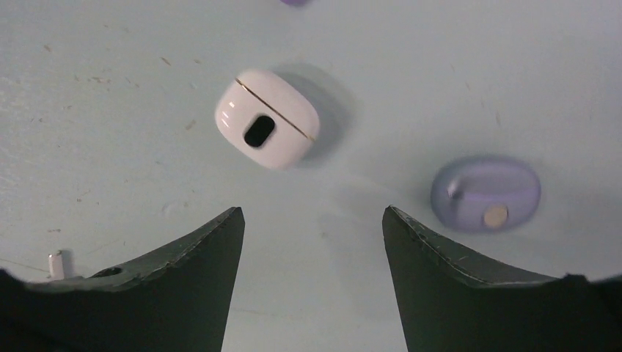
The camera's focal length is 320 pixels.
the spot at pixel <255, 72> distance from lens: 0.167 meters
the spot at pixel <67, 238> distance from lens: 0.197 meters
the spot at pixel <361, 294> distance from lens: 0.221 meters
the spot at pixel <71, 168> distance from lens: 0.187 meters
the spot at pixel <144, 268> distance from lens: 0.076 meters
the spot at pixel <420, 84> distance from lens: 0.188 meters
